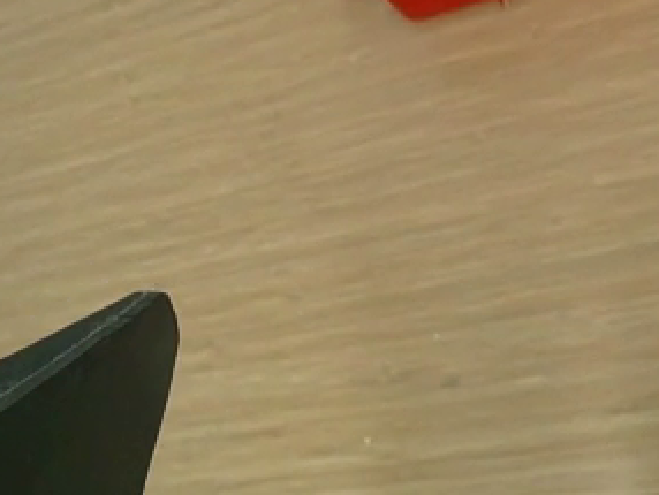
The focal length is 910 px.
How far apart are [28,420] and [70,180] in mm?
509

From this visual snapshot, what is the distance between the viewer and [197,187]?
53.9 centimetres

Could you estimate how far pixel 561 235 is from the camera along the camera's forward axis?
16.48 inches

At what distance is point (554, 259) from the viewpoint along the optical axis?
417 millimetres

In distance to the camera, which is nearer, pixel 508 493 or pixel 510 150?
pixel 508 493

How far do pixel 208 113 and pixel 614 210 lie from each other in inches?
10.14

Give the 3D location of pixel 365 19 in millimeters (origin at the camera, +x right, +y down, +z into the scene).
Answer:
(21, -131, 515)

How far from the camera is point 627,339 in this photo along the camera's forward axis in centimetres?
38.9

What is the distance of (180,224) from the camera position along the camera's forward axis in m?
0.536

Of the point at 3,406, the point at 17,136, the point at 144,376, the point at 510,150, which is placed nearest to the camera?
the point at 3,406

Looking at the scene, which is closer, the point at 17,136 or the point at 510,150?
the point at 510,150

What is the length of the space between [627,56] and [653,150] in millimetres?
53

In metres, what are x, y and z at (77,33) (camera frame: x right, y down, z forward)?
(-0.170, -0.146, 0.633)

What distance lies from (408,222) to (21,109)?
0.314m

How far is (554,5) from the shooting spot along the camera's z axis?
1.495 feet

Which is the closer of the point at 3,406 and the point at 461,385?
the point at 3,406

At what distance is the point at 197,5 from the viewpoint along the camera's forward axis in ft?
1.920

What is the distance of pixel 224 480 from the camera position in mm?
472

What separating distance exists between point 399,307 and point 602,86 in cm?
14.9

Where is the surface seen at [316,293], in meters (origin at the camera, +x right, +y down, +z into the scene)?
(-0.006, 0.024, 0.477)

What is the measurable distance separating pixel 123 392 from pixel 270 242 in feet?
1.211

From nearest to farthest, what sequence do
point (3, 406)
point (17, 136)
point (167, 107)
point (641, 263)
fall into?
point (3, 406), point (641, 263), point (167, 107), point (17, 136)

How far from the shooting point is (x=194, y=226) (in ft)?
1.744
